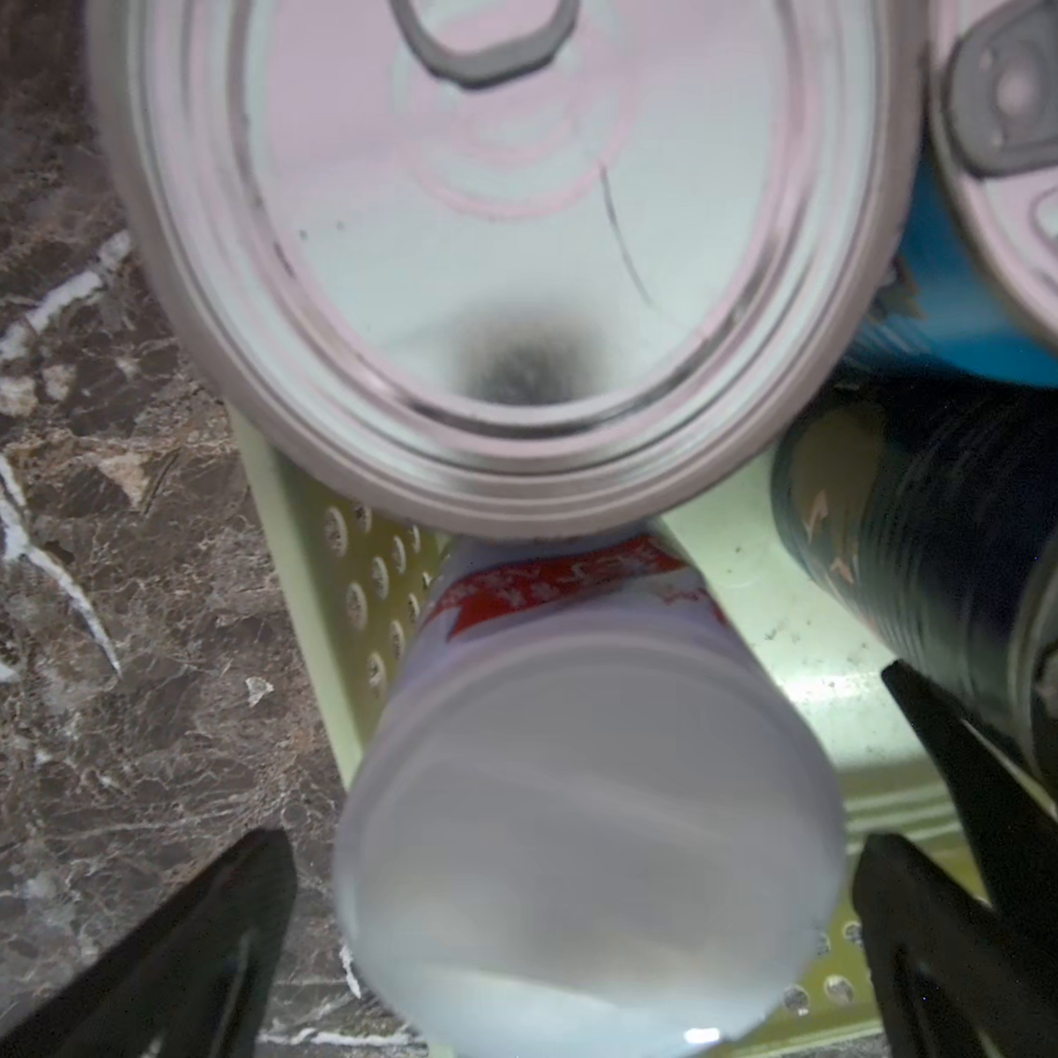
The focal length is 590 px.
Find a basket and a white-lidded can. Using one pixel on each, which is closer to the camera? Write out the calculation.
Basket: pixel (817, 637), depth ≈ 20.0 cm
White-lidded can: pixel (588, 853), depth ≈ 7.0 cm
Comparison: 7.0 < 20.0
Closer to the camera: white-lidded can
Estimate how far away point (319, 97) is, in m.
0.061
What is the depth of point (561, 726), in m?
0.068
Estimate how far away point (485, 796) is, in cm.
6.9
